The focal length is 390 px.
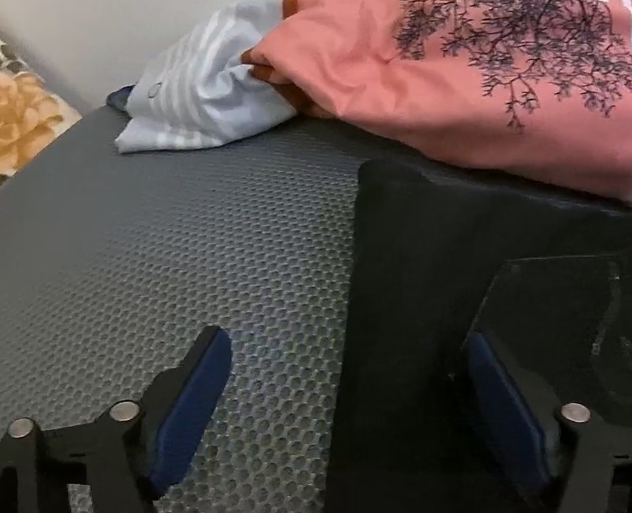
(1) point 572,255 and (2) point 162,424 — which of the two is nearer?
(2) point 162,424

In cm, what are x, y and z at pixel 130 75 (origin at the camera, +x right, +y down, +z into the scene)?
(-24.1, -22.3, 41.7)

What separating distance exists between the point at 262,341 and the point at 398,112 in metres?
0.149

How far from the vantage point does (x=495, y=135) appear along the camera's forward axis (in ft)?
0.648

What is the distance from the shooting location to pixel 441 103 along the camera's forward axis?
202mm

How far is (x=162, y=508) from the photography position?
4.44 inches

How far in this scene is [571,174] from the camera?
0.200 meters

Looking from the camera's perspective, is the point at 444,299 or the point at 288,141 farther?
the point at 288,141

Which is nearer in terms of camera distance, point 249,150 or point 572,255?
point 572,255

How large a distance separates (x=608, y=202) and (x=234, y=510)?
0.281m

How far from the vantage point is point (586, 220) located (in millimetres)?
157

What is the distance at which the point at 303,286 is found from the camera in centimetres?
18.6

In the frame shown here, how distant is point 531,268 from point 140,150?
0.934 feet

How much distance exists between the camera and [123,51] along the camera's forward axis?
0.392 meters

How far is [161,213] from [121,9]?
32.2cm

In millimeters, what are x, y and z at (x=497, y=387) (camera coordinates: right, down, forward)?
(44, 33, 85)

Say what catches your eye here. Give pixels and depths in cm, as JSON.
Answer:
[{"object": "pale blue striped cloth", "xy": [201, 96], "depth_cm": 25.2}, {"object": "grey honeycomb mat", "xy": [156, 255], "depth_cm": 20.2}]

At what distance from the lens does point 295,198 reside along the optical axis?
0.234 meters
